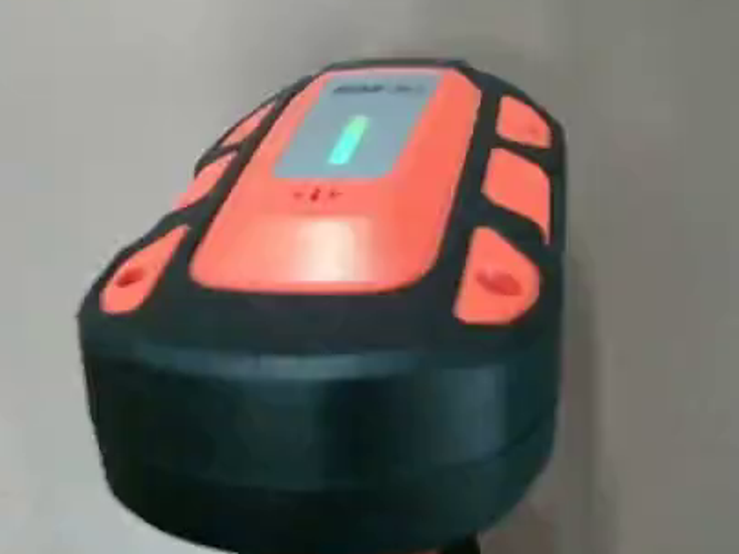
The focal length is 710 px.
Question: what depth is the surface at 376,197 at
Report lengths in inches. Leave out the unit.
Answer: 3.7

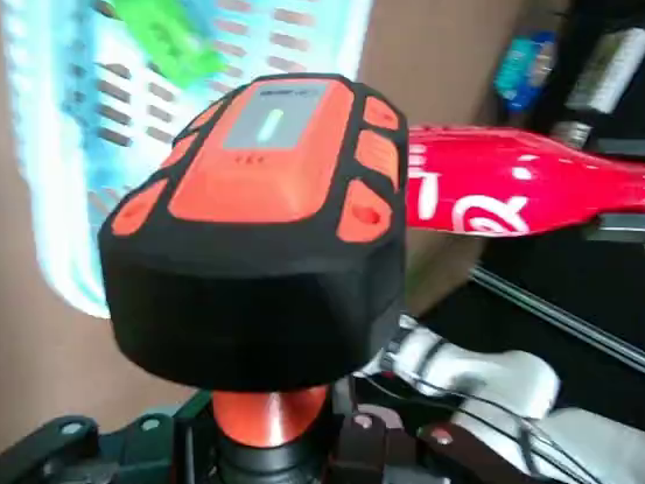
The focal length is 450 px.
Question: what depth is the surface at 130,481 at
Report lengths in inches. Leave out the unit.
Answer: 3.5

